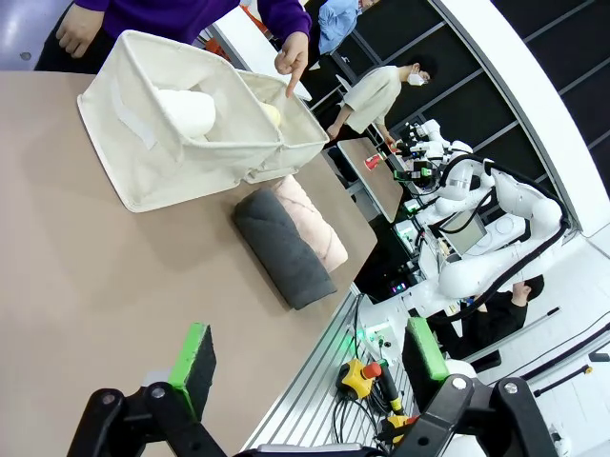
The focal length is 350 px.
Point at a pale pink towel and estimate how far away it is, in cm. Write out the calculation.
Position in the image: (316, 232)
Endpoints: (279, 183), (340, 264)
Size in pixels = sqrt((340 - 279)^2 + (264 - 183)^2) = 101 px
True size: about 20.8 cm
Depth = focal length * true size / size in pixels = 350 * 20.8 / 101 = 72.1 cm
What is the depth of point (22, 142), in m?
0.31
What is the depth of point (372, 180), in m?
2.30
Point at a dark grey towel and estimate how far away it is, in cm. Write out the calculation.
Position in the image: (297, 271)
Endpoints: (247, 197), (316, 300)
Size in pixels = sqrt((316 - 247)^2 + (300 - 197)^2) = 124 px
True size: about 20.3 cm
Depth = focal length * true size / size in pixels = 350 * 20.3 / 124 = 57.3 cm
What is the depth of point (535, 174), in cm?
364.7
